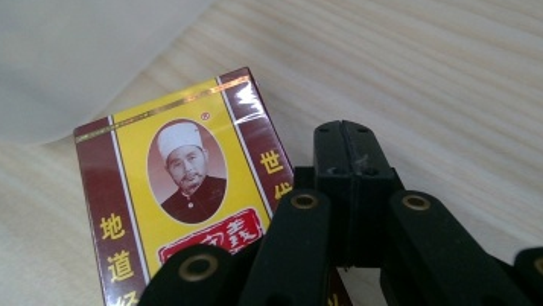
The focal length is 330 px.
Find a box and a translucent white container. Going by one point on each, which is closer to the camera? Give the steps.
Box: at (184, 165), depth ≈ 11.3 cm
Translucent white container: at (93, 2), depth ≈ 15.4 cm
Compare the depths: 11.3 < 15.4
Answer: box
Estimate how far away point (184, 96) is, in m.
0.122
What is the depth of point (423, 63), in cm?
14.6
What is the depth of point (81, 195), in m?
0.120
